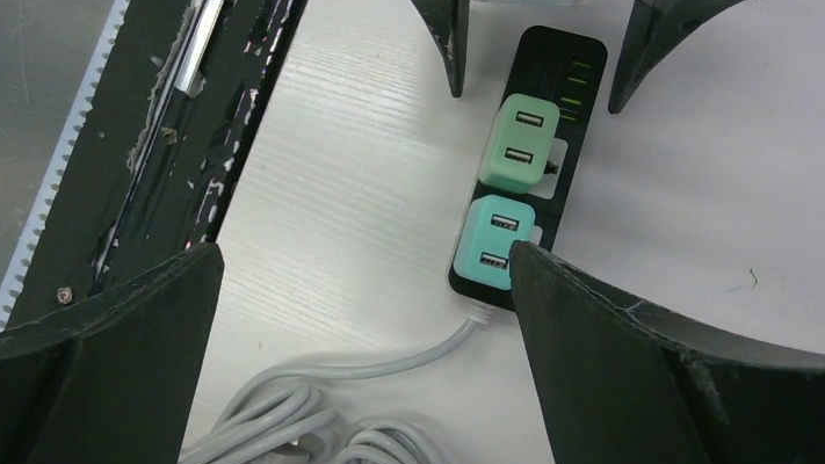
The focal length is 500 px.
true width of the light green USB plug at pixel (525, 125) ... 0.03 m
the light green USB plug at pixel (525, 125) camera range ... 0.23 m
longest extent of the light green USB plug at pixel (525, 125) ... 0.04 m
